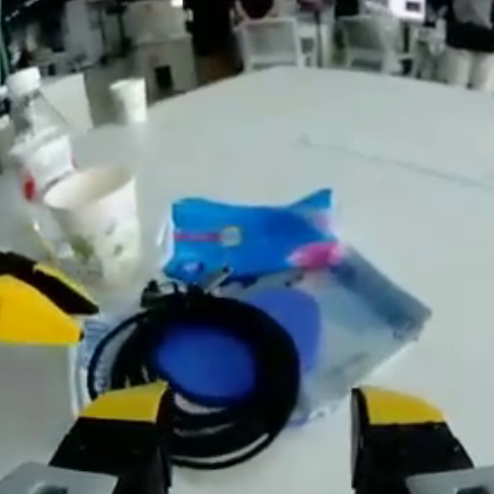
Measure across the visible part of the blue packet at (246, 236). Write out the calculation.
True size: about 12.2 cm
Edge pixels: (172, 242), (330, 230)
Apparent size = sqrt((330 - 172)^2 + (242 - 230)^2) = 158 px
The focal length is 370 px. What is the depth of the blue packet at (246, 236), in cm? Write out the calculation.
Distance = focal length * true size / apparent size = 370 * 12.2 / 158 = 28.6 cm
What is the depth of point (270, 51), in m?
2.668
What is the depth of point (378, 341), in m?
0.199
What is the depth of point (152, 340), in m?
0.210
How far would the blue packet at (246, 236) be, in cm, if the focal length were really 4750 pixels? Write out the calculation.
Distance = focal length * true size / apparent size = 4750 * 12.2 / 158 = 366.8 cm
